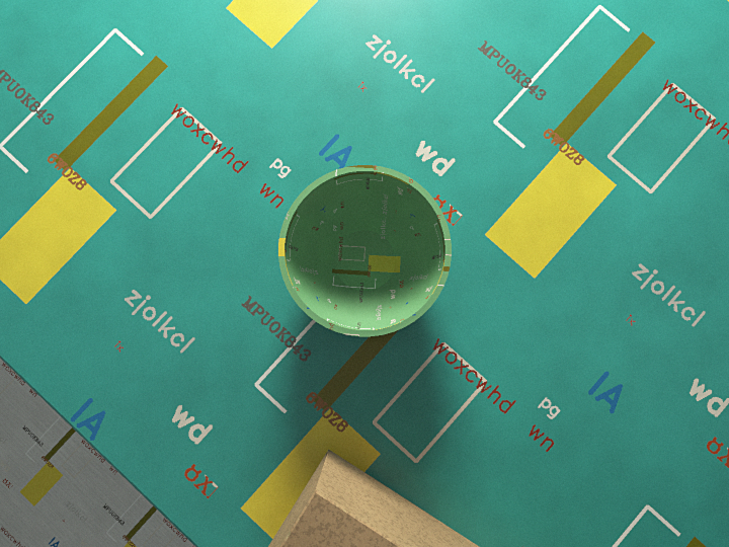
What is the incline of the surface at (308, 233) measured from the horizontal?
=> 58°
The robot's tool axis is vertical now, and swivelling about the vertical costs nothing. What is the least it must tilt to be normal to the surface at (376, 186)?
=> 69°
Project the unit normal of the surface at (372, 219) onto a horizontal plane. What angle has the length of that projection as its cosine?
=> 47°
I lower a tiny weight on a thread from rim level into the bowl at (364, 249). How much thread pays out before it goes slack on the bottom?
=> 4.7 centimetres
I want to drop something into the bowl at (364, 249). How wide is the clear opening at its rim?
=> 8.9 centimetres
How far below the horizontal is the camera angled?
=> 84°
